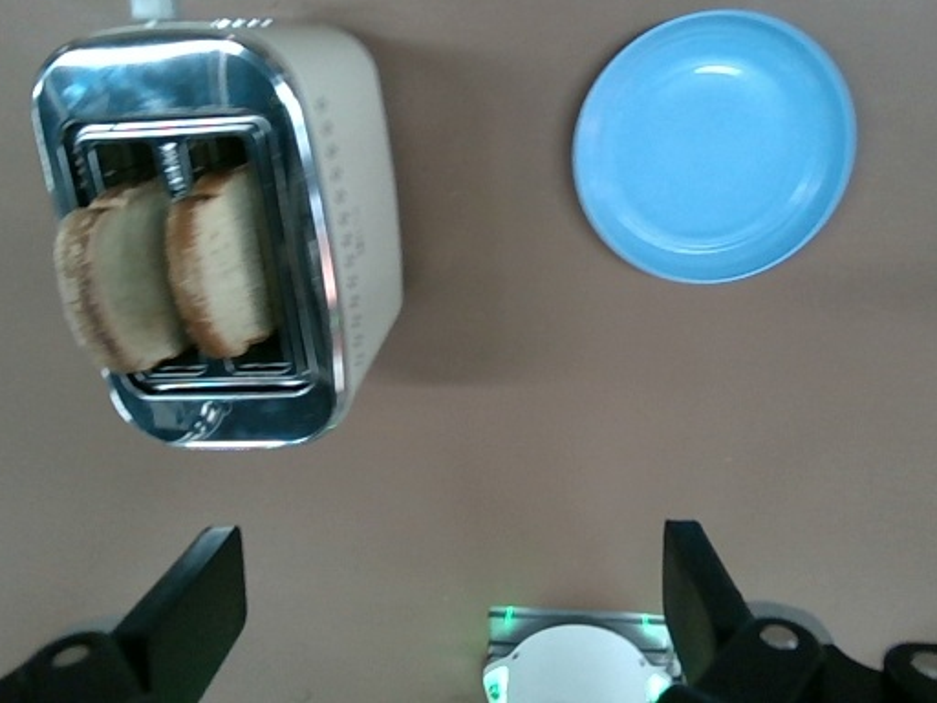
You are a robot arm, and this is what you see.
Operator: Once the picture is rotated 180 degrees, which would have the smaller top-origin y pixel value, the toaster at (174, 103) or the bread slice at (108, 246)?
Robot: the bread slice
Operator: Is the bread slice at (108, 246) inside a full-height crop that spans from the image's left edge to the gripper?
Robot: yes
Operator: In a selfie-style mirrored version of this photo, is the blue plate at (714, 134) on the right side?
Robot: no
Operator: To centre the toaster at (174, 103), which direction would be counterproductive to pan, right or left?
Robot: right
